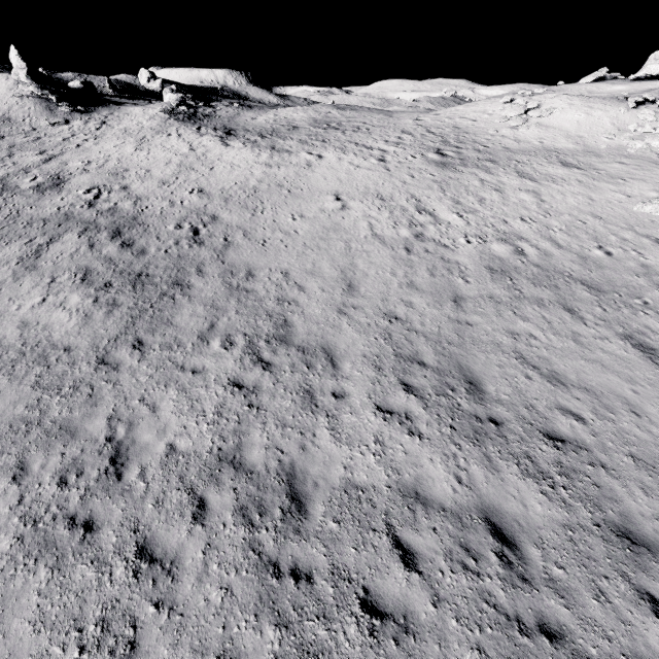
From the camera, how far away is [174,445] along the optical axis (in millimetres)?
7742

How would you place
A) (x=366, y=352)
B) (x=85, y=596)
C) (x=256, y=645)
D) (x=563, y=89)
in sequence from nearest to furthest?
(x=256, y=645), (x=85, y=596), (x=366, y=352), (x=563, y=89)

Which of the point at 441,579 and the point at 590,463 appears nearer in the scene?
the point at 441,579

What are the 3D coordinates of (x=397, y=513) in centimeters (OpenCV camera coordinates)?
(139, 373, 668)

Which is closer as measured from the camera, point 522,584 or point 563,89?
point 522,584

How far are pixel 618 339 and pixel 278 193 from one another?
17537 mm

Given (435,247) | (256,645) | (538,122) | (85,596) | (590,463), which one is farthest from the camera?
(538,122)

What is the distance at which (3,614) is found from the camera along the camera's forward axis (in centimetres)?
531

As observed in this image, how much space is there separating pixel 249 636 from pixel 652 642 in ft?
20.7

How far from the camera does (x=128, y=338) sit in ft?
34.1

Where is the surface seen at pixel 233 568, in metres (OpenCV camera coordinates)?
(-1.71, 4.26, 5.86)

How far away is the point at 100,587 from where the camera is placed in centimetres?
560

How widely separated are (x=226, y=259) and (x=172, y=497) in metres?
9.76

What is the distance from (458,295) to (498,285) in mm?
1924

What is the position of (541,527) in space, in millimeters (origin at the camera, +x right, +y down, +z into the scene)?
(4187, 3922, 6520)

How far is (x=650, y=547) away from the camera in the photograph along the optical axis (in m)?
6.26

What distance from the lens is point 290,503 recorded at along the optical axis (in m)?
6.80

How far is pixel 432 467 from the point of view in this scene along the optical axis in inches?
293

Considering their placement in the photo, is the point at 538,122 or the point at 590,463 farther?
the point at 538,122

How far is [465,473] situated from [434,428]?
1211mm

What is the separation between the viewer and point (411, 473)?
7352mm

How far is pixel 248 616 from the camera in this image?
17.6 ft

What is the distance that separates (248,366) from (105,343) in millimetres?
4619
